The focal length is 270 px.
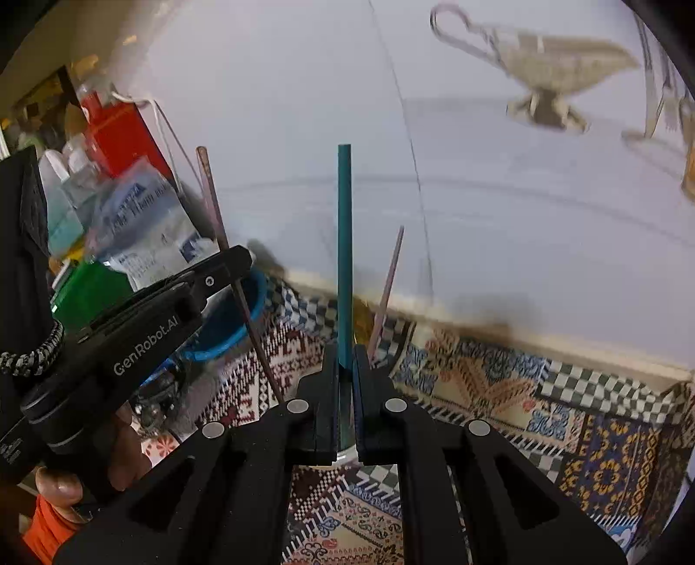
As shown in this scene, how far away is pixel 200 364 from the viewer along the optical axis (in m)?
0.357

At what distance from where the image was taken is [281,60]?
0.509ft

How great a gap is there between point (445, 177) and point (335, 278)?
0.218m

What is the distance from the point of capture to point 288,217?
317mm

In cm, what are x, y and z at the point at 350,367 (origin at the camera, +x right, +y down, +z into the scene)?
(0.4, 3.3, 10.8)

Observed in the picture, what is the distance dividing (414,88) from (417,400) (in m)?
0.292

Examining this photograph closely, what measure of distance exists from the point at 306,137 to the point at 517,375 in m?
0.322

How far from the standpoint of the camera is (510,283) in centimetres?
21.2

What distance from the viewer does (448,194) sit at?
0.614 feet

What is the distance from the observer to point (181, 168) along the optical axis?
0.354 m

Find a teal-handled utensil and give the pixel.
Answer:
(344, 252)

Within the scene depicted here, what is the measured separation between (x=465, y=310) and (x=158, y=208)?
0.429 m

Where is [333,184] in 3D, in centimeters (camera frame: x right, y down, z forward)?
(-0.6, -9.7, 24.2)

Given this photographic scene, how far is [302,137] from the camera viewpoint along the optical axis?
21.4cm

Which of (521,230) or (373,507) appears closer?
(521,230)

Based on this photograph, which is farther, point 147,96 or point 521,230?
point 147,96

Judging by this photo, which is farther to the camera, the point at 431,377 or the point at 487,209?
the point at 431,377

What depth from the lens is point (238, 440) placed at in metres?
0.064
